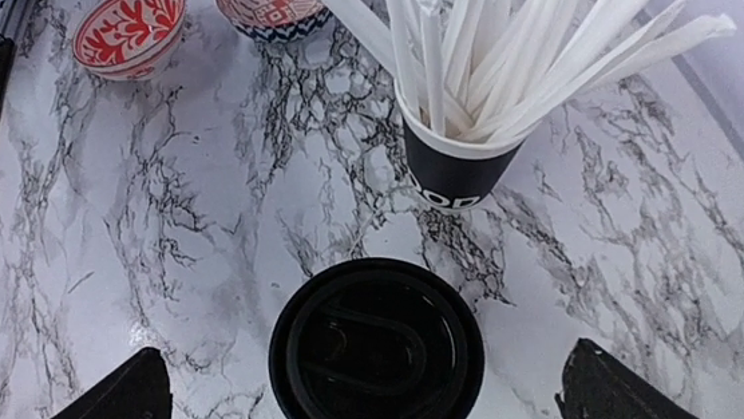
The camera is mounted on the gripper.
Determine whether the gripper lies to the right or left of the red patterned bowl at column 130, row 27 in image coordinates.
right
Would a 21 cm advance along the gripper axis move the fingertips beyond the level of the red patterned bowl at column 130, row 27? (yes/no)
no
